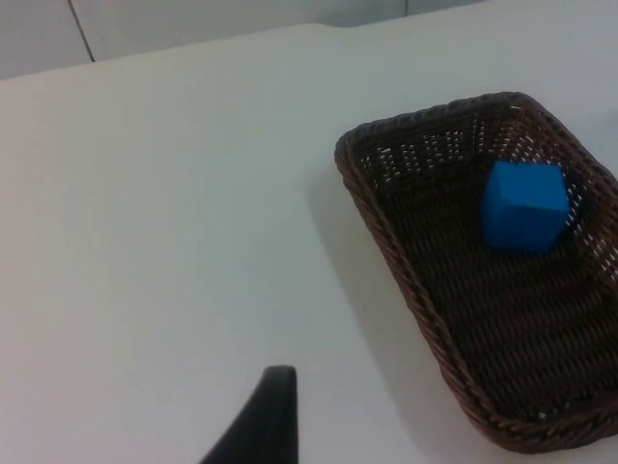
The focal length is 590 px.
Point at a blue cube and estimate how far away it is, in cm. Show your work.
Location: (523, 205)
Opposite edges: (481, 204), (569, 209)
Size in pixels = √((569 - 481)² + (209 - 204)²) = 88 px
Physical size ≈ 7.1 cm
Depth = focal length · physical size / size in pixels = 590 · 7.1 / 88 = 47.6 cm
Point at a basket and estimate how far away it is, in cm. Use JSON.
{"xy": [425, 116], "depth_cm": 51.5}
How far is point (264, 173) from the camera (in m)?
0.572
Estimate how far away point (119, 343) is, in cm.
45.7
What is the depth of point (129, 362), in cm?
44.5
